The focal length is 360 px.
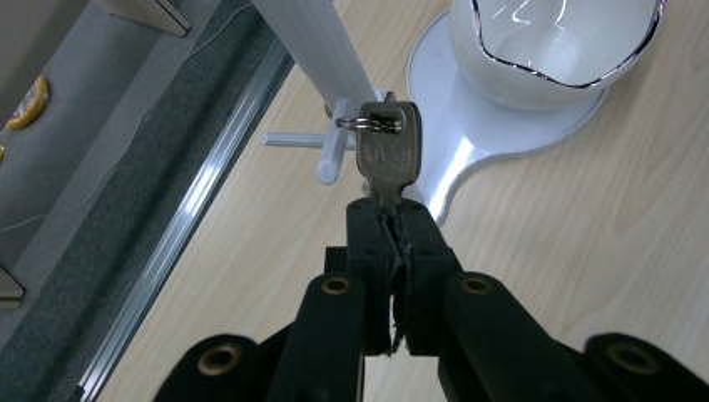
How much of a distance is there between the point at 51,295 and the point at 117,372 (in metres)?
1.117

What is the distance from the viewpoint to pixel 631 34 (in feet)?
0.825

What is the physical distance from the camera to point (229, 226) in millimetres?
374

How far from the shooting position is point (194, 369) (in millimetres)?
54

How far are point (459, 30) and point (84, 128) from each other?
157.2 centimetres

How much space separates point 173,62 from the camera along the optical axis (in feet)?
4.357

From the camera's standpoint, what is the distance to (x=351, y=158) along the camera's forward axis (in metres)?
0.356

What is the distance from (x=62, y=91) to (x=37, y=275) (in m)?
0.752

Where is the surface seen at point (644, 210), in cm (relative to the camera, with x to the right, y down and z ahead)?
(22.3, 0.7, 27.6)

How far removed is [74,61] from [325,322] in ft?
6.411

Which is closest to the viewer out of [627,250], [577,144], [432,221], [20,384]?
[432,221]

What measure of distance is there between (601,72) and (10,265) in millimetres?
1744

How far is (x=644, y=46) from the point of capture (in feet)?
0.778

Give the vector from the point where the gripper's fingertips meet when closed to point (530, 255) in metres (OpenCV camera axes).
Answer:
(0.132, 0.036, 0.177)

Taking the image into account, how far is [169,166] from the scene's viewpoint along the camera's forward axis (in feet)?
3.930

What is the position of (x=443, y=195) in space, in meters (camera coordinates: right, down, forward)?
(0.076, -0.005, 0.311)

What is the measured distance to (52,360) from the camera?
1.103 meters

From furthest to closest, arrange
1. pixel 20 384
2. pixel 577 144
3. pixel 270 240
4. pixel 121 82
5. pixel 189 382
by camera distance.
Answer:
pixel 121 82 > pixel 20 384 > pixel 270 240 > pixel 577 144 > pixel 189 382

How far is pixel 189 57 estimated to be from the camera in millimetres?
1311

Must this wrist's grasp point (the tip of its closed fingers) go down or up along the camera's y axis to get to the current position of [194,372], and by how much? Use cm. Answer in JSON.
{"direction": "down", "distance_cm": 1.8}

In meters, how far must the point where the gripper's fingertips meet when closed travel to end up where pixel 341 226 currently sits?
0.231

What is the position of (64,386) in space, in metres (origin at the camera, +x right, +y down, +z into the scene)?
(-0.859, 0.546, 1.066)

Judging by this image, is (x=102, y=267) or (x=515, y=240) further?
(x=102, y=267)

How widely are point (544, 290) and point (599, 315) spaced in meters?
0.039

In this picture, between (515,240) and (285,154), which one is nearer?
(515,240)

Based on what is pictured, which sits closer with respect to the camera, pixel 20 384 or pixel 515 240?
pixel 515 240

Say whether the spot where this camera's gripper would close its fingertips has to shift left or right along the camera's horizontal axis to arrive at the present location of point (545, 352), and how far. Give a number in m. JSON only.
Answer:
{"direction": "right", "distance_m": 0.019}
